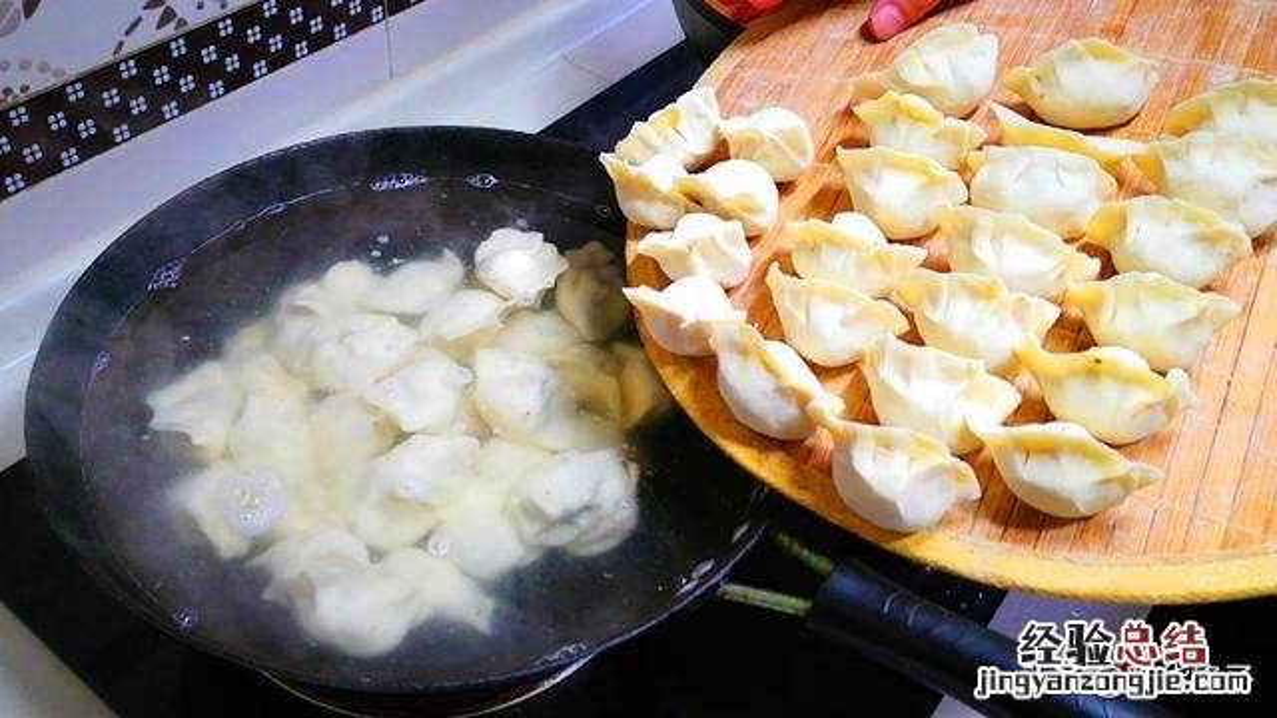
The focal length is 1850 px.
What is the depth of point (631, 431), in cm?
84.6
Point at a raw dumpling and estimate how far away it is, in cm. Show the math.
Position in the image: (1064, 467)
Opposite edges: (976, 431), (1160, 479)
Size in pixels = √((1160 − 976)² + (479 − 431)²) = 190 px
Actual size ≈ 7.2 cm
Depth = focal length × actual size / size in pixels = 1850 × 7.2 / 190 = 70.1 cm
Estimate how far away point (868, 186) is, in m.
0.826
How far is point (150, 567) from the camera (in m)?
0.764
